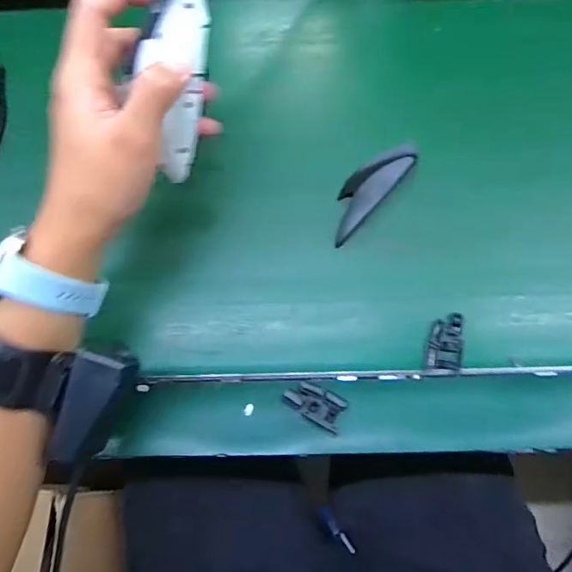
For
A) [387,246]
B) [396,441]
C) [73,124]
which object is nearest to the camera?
[73,124]

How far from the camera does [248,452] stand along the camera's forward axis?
34.2 cm

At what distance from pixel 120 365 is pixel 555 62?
1.689 ft

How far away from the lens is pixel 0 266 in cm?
26.6

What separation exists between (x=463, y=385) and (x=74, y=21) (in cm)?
33.2

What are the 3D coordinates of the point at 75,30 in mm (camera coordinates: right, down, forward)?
(-114, -138, 262)

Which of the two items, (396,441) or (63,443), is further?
(396,441)

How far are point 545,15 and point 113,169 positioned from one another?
48.5 centimetres

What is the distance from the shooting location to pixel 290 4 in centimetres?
60.7

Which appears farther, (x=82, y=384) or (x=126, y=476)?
(x=126, y=476)

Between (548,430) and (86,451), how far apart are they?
0.301m

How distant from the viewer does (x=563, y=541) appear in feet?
3.256

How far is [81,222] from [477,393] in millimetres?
282

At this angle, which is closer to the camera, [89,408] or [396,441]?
[89,408]

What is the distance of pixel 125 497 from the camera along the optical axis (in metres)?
0.491

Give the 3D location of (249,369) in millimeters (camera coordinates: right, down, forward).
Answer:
(-27, 61, 362)

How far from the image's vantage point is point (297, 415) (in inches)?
13.61

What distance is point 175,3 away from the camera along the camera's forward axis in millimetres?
267

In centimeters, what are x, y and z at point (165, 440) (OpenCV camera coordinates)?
(-8.3, 10.7, 34.3)

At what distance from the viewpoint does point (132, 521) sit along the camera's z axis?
48.6 cm

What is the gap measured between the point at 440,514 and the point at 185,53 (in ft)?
1.423

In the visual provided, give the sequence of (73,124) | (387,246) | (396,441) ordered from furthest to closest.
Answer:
(387,246)
(396,441)
(73,124)

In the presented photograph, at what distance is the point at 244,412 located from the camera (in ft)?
1.141
